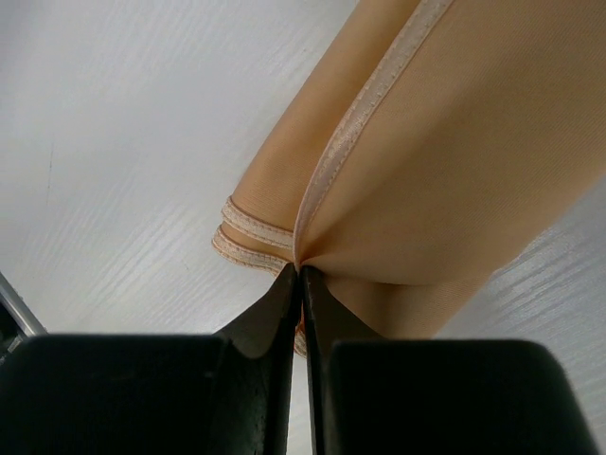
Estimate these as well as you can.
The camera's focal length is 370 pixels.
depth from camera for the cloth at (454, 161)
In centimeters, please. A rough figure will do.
About 11 centimeters.
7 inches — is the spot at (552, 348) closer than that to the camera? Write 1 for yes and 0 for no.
1
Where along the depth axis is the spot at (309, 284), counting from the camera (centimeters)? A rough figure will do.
About 12 centimeters.
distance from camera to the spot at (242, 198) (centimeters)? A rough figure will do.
About 14 centimeters.
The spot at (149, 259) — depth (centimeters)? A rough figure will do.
About 18 centimeters.
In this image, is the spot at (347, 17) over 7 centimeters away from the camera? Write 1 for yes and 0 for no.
1
